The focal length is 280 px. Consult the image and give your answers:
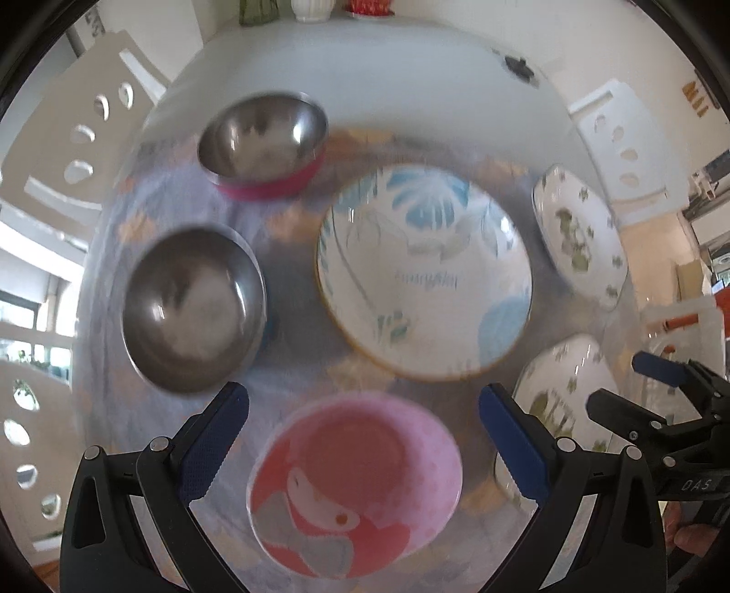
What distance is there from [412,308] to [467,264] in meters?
0.073

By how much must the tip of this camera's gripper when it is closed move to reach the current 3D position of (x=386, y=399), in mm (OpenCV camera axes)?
(15, 22, 32)

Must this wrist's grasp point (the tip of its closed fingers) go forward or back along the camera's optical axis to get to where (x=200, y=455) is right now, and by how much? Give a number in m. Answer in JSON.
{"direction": "back", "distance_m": 0.066}

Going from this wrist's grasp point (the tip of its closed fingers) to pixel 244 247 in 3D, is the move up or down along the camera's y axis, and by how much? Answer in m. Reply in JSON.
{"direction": "up", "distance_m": 0.071}

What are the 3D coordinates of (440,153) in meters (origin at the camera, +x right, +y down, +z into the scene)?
(0.095, -0.183, 0.294)

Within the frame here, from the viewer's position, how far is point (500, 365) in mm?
224

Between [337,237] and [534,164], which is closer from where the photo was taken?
[337,237]

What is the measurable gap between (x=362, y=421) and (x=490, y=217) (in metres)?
0.224

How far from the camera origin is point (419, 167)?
0.816ft

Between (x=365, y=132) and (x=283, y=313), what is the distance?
23.1cm

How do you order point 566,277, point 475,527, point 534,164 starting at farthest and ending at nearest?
1. point 534,164
2. point 566,277
3. point 475,527

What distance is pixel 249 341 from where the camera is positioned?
181 mm

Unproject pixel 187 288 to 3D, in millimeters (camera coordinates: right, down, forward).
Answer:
(-134, -13, 186)

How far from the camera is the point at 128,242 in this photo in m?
0.212

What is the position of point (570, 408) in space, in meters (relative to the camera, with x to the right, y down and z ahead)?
(0.205, 0.102, 0.206)

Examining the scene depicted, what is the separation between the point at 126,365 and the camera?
0.625ft

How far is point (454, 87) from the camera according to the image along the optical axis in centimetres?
32.3

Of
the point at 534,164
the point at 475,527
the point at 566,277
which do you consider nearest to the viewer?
the point at 475,527

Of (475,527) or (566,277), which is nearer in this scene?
(475,527)

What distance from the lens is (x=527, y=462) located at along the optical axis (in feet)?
0.199

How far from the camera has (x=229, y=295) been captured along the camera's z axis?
0.190 meters

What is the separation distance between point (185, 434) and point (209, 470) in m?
0.014

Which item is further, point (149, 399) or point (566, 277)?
point (566, 277)

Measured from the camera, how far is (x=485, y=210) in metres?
0.253

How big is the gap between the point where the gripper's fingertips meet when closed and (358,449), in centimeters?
9.5

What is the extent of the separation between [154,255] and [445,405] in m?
0.250

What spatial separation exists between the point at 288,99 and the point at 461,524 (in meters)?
0.418
